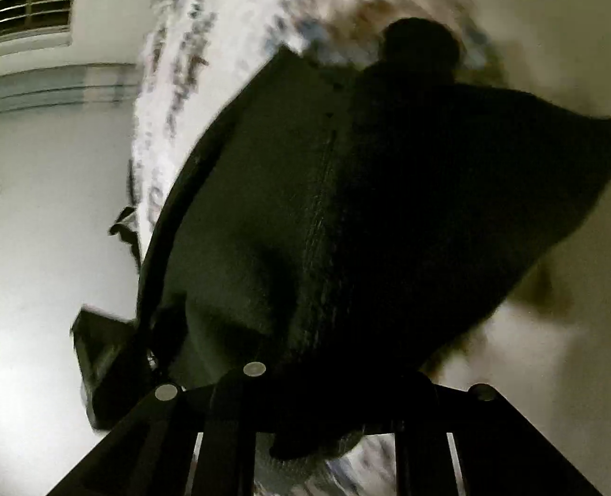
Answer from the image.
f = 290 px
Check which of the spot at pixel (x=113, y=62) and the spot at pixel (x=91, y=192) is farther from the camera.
the spot at pixel (x=91, y=192)
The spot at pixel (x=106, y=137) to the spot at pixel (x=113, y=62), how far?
1.9 ft
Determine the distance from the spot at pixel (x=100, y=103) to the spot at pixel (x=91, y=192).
2.1 ft
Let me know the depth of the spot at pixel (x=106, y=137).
5.4 ft
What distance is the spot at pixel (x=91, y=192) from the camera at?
5.2 ft
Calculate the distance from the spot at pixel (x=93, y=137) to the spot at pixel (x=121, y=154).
0.9 ft
